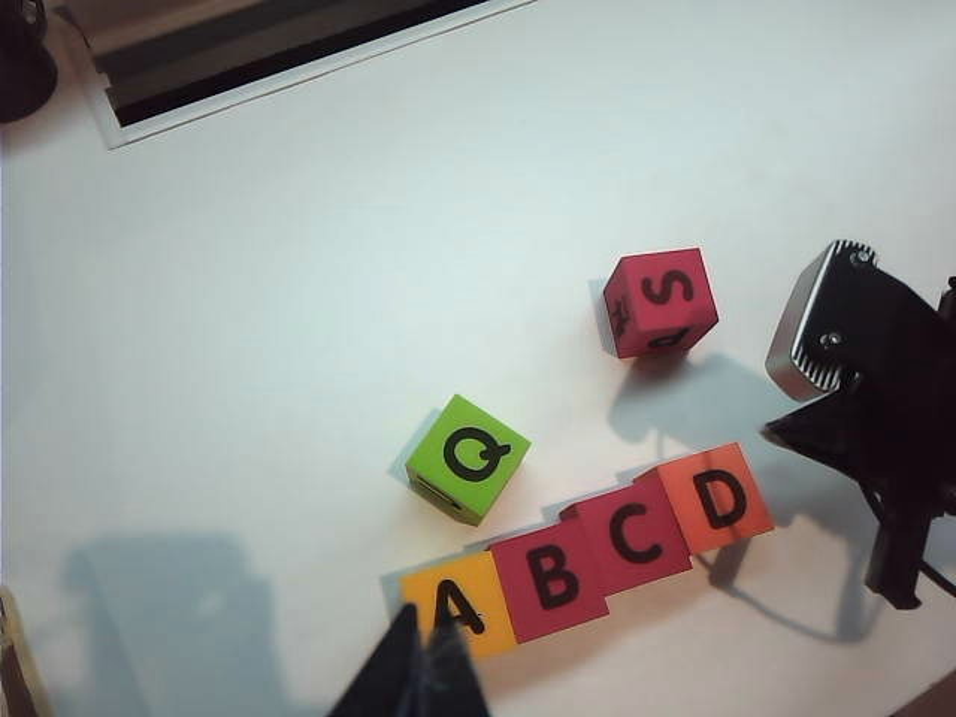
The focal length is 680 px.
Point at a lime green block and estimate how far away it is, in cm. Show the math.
Position in the image: (463, 463)
Opposite edges: (426, 435), (502, 486)
Size in pixels = sqrt((502 - 426)^2 + (486 - 435)^2) = 92 px
Actual size ≈ 5.0 cm
Depth = focal length * actual size / size in pixels = 680 * 5.0 / 92 = 37.0 cm
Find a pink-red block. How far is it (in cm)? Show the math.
Position in the image: (659, 298)
Opposite edges: (607, 309), (711, 294)
Size in pixels = sqrt((711 - 607)^2 + (309 - 294)^2) = 105 px
Actual size ≈ 6.6 cm
Depth = focal length * actual size / size in pixels = 680 * 6.6 / 105 = 42.7 cm
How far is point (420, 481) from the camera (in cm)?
38.9
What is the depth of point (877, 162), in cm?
51.4
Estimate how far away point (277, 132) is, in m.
0.49
